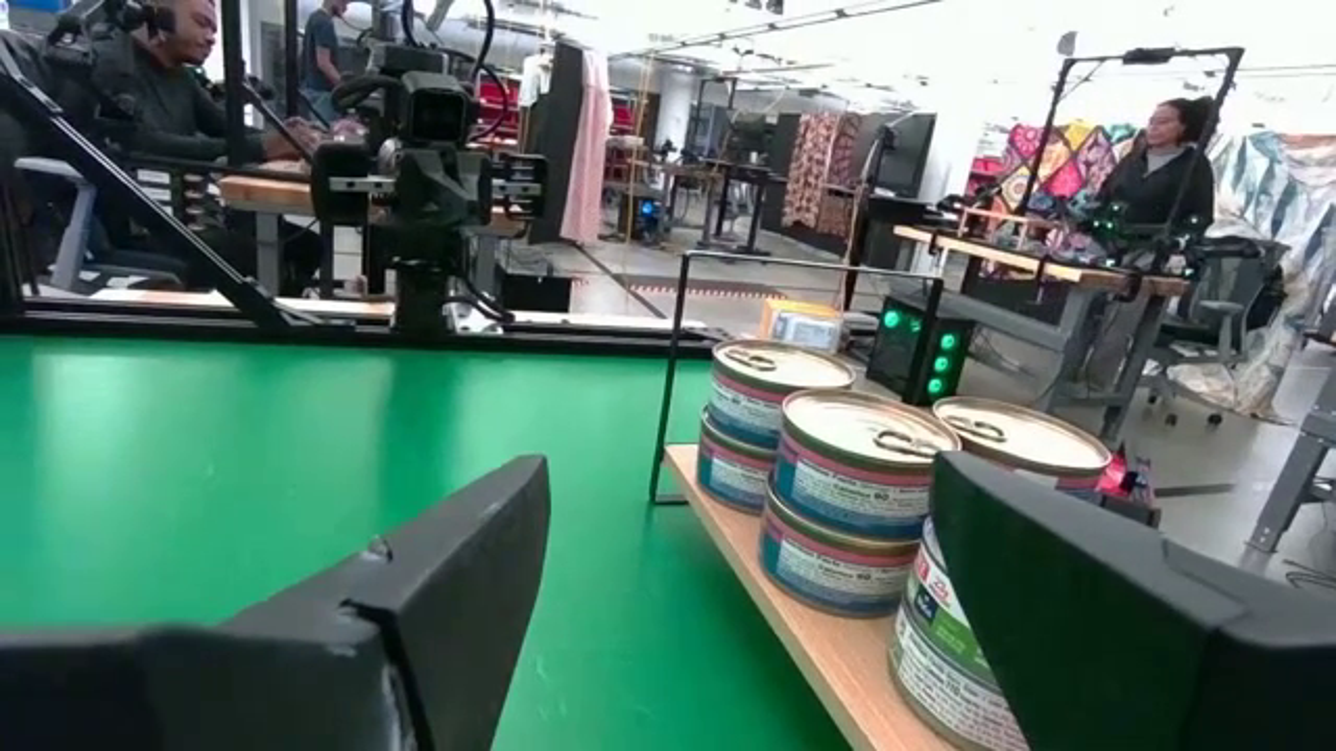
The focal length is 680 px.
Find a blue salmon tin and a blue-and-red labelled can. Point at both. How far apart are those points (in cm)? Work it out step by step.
Blue salmon tin: at (735, 466), depth ≈ 40.0 cm
Blue-and-red labelled can: at (861, 445), depth ≈ 31.5 cm
Difference in the image plane ≈ 5.4 cm
Depth difference = 40.0 - 31.5 = 8.5 cm
Distance = sqrt(difference in the image plane^2 + depth difference^2) = sqrt(5.4^2 + 8.5^2) = 10.1 cm
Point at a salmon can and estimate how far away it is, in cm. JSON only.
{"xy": [842, 572], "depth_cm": 31.7}
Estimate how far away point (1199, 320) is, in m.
3.597
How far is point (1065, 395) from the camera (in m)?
3.288
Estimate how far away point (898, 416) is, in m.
0.364
